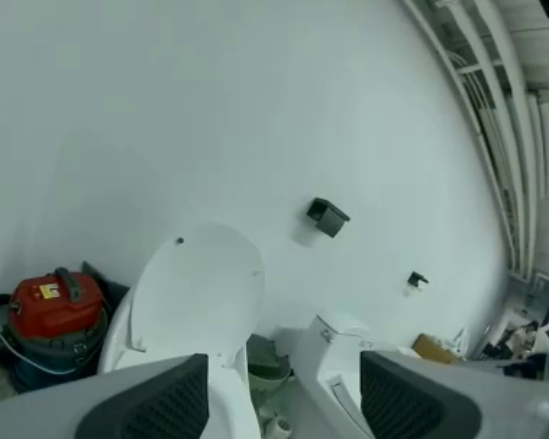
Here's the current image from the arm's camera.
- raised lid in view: True.
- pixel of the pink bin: Not visible.
